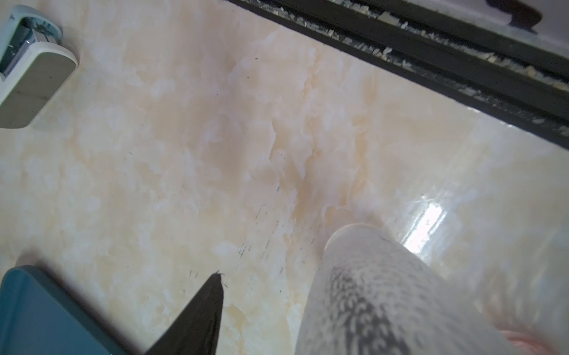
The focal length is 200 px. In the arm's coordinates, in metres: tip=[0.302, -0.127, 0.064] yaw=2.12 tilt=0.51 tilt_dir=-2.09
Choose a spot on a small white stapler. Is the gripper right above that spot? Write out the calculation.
Small white stapler: pixel (52, 65)
Going straight down, the gripper lands at: (298, 241)
Offset right in the image: about -0.220 m
Offset up in the image: about 0.137 m
Image right, in the arm's axes = (cos(yaw), sin(yaw)) = (cos(2.12), sin(2.12)) = (-0.522, 0.853)
Image up, in the arm's axes = (-sin(yaw), cos(yaw)) = (-0.853, -0.522)
Move = offset right * image right + offset up * image up = -0.220 * (-0.522, 0.853) + 0.137 * (-0.853, -0.522) = (-0.002, -0.259) m
New position = tip + move = (0.302, -0.127) + (-0.002, -0.259) = (0.300, -0.386) m
Distance to move = sqrt((-0.002)^2 + (-0.259)^2) = 0.259 m
Lined up (within 0.02 m)? 0.259 >= 0.02, so no
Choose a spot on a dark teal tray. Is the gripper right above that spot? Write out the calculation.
Dark teal tray: pixel (44, 323)
Going straight down, the gripper lands at: (298, 241)
Offset right in the image: about -0.281 m
Offset up in the image: about -0.111 m
Image right, in the arm's axes = (cos(yaw), sin(yaw)) = (cos(2.12), sin(2.12)) = (-0.522, 0.853)
Image up, in the arm's axes = (-sin(yaw), cos(yaw)) = (-0.853, -0.522)
Move = offset right * image right + offset up * image up = -0.281 * (-0.522, 0.853) + (-0.111) * (-0.853, -0.522) = (0.241, -0.182) m
New position = tip + move = (0.302, -0.127) + (0.241, -0.182) = (0.543, -0.309) m
Distance to move = sqrt(0.241^2 + (-0.182)^2) = 0.302 m
Lined up (within 0.02 m)? 0.302 >= 0.02, so no
